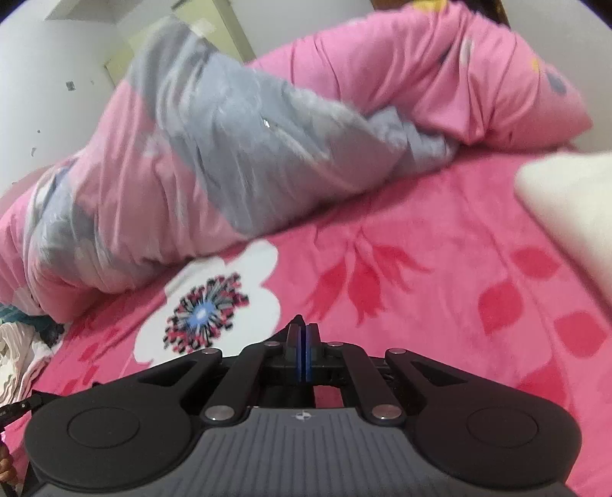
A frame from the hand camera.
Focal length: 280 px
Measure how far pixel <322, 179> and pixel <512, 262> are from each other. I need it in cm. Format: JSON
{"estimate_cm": 23.9}
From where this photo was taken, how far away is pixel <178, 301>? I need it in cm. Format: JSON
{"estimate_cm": 39.3}
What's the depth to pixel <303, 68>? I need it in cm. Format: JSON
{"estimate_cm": 37.0}
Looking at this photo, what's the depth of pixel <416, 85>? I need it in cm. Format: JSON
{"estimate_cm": 35.0}
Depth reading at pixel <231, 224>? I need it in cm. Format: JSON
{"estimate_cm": 40.5}
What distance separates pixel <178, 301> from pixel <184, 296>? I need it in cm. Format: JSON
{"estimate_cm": 1.2}
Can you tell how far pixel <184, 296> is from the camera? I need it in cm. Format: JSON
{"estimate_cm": 39.3}
